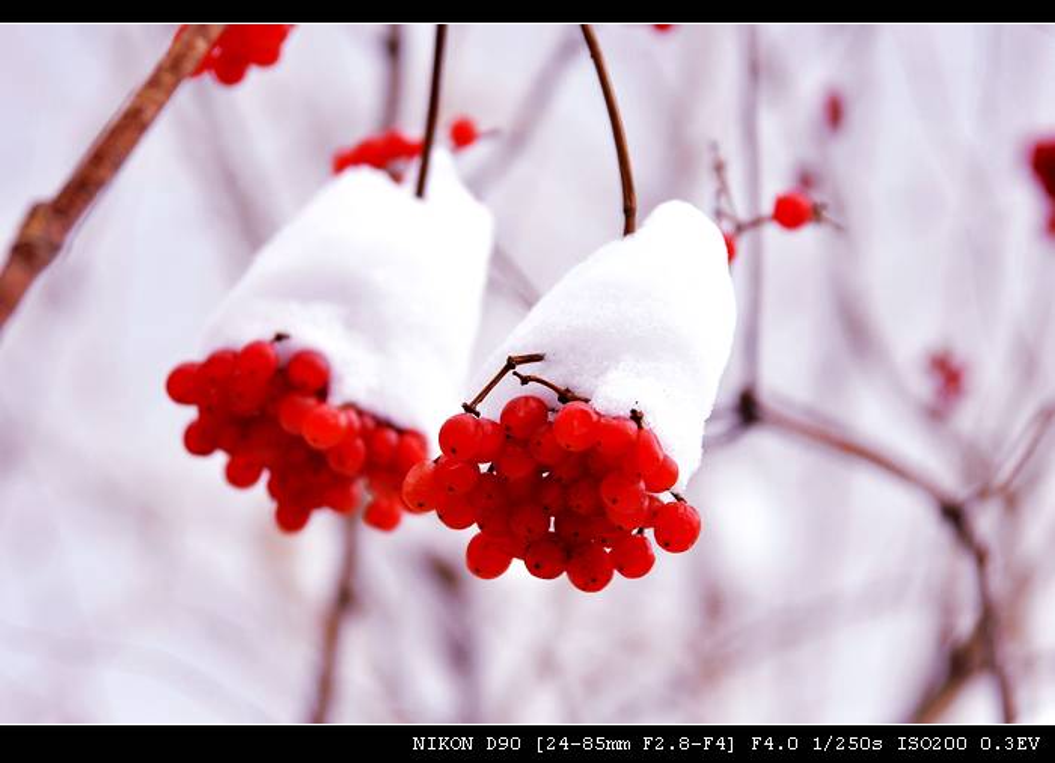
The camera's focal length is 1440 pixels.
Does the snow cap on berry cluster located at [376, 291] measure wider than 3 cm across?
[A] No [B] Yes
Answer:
B
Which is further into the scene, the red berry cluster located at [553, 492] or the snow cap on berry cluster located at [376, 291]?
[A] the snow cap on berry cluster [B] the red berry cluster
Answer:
A
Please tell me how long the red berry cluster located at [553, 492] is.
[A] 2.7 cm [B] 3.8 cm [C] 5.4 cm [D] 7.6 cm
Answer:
C
